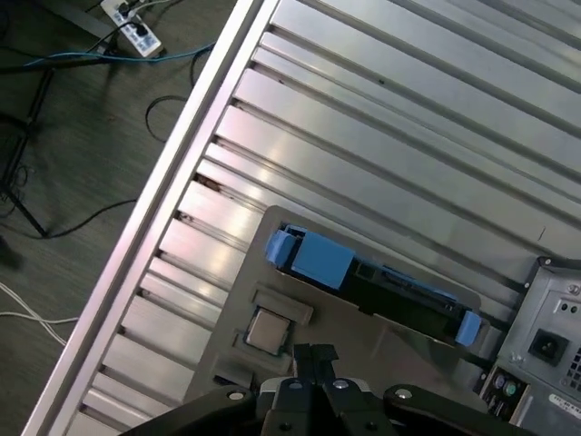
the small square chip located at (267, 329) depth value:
31.9 cm
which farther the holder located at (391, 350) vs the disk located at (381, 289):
the holder
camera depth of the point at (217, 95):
34.3 cm
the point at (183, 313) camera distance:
33.9 cm
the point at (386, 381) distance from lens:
32.7 cm
